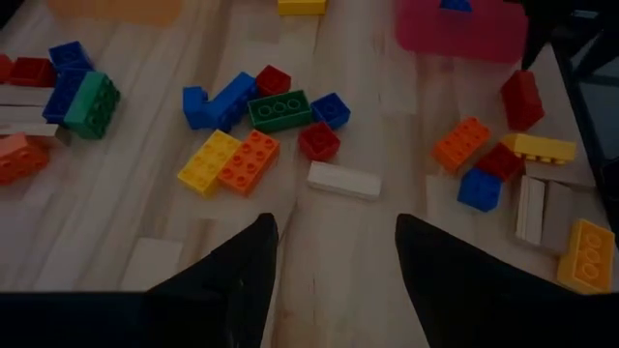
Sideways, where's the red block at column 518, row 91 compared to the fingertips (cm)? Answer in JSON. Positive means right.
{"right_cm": 23.2}
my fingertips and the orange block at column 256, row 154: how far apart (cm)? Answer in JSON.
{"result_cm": 21.5}
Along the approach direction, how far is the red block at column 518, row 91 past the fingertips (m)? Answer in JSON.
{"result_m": 0.281}
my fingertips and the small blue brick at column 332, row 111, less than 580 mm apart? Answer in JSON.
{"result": true}
